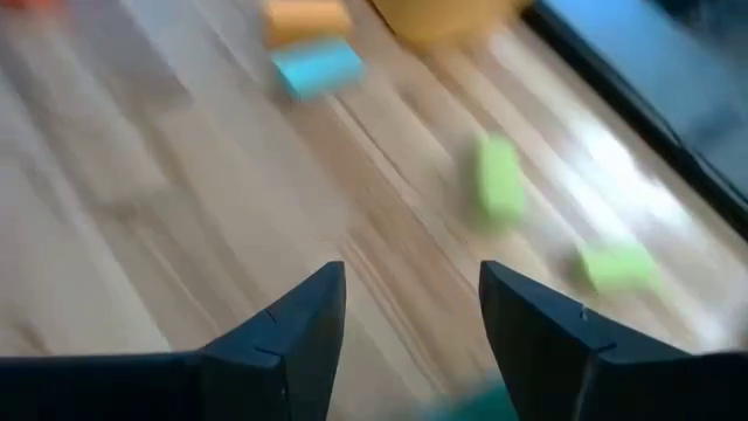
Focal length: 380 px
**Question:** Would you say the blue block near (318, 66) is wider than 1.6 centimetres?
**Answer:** yes

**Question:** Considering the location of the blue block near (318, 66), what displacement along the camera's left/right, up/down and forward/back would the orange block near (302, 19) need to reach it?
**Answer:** 1.1 centimetres to the right, 3.3 centimetres down, 0.4 centimetres forward

